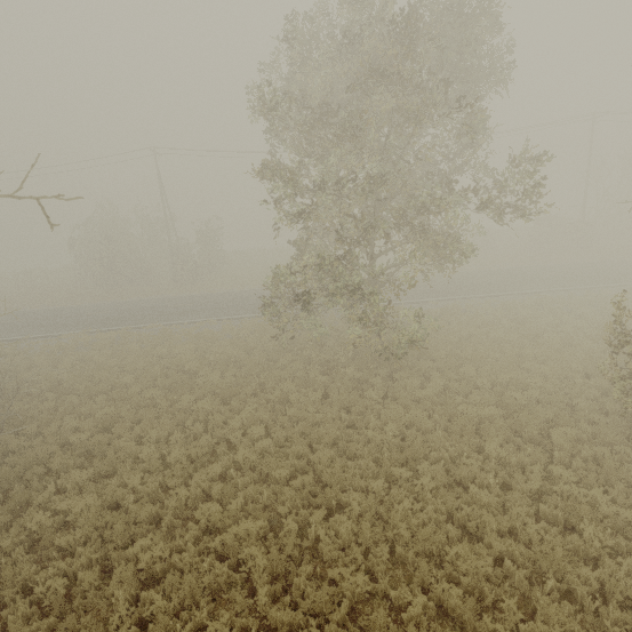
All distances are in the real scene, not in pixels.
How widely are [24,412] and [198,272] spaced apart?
2103cm

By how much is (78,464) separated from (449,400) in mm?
11369

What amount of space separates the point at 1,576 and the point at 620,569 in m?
12.5

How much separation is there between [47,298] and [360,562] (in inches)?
1330

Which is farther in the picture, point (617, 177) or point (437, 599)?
point (617, 177)

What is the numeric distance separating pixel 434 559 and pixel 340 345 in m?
9.90

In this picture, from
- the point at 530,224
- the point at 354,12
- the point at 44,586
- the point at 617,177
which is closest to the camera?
the point at 44,586

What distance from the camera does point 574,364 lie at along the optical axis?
13.9 m

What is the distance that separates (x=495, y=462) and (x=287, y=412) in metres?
6.41

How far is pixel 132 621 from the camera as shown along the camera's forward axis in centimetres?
650

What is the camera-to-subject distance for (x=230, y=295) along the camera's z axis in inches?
1106

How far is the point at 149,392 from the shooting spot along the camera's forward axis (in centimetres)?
1391

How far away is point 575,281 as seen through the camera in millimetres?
24943

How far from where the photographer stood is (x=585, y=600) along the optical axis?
6.47 m

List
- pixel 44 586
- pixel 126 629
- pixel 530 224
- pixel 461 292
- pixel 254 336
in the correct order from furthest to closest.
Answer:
pixel 530 224, pixel 461 292, pixel 254 336, pixel 44 586, pixel 126 629

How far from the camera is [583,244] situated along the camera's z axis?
34210 mm

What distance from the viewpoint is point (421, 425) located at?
1135 cm

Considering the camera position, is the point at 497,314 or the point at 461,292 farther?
the point at 461,292

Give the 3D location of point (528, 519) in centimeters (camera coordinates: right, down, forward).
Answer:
(453, 436, 782)

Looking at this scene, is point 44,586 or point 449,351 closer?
point 44,586
